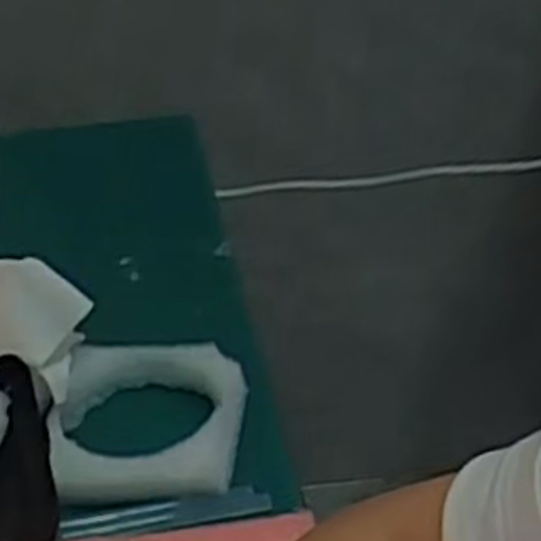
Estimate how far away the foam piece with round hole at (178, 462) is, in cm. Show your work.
Edges: (48, 423), (242, 423)
Real span: about 9.5 cm
Span in pixels = 242 - 48 = 194 px
Focal length: about 1120 px
Distance from the camera = focal length * real span / span in pixels = 1120 * 9.5 / 194 = 54.8 cm
